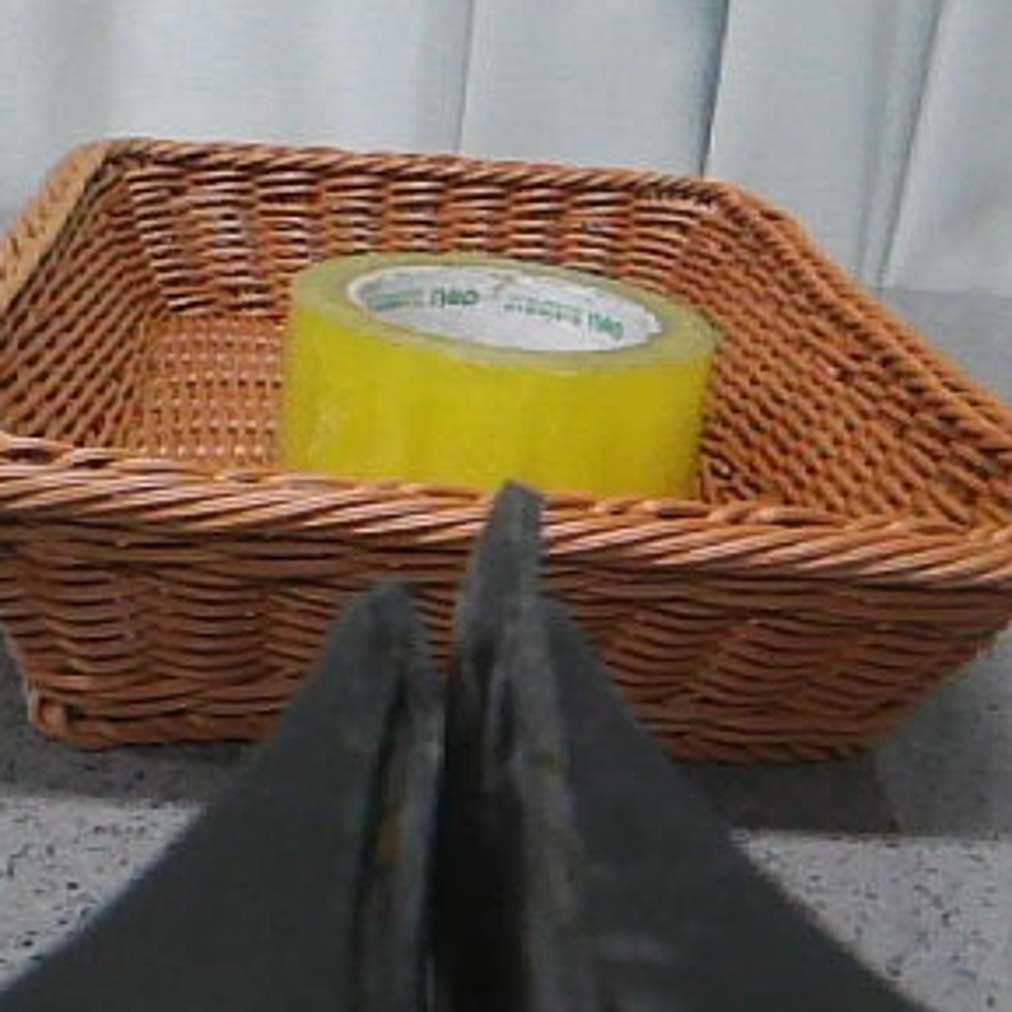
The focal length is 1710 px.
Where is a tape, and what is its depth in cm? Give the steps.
Location: (439, 369)
Endpoints: (284, 356), (707, 386)
Apparent size = √((707 − 284)² + (386 − 356)²) = 424 px
Real size ≈ 10.5 cm
Distance from the camera = focal length × real size / apparent size = 1710 × 10.5 / 424 = 42.3 cm
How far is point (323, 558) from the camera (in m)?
0.302
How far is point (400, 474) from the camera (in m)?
0.405
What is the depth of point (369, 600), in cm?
11.6
